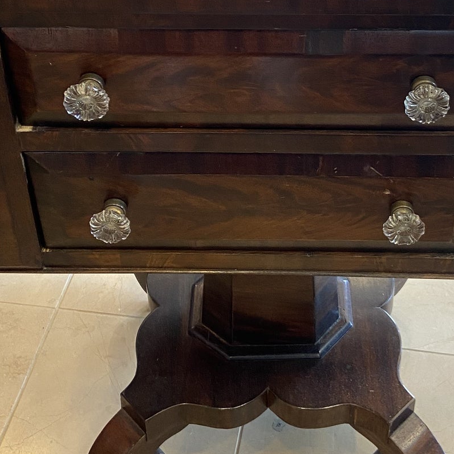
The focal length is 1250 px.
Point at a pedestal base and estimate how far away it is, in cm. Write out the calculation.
Pixel: (263, 386)
Endpoints: (123, 394), (411, 396)
Size in pixels = √((411 − 123)² + (396 − 394)²) = 288 px
True size ≈ 29.5 cm
Distance from the camera = focal length × true size / size in pixels = 1250 × 29.5 / 288 = 128.0 cm
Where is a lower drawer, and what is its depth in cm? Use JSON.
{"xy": [255, 200], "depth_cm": 109.1}
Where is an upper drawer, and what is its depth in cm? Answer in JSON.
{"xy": [256, 75], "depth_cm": 100.9}
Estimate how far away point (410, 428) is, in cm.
127.4
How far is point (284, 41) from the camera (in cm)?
98.9
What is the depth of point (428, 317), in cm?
154.4
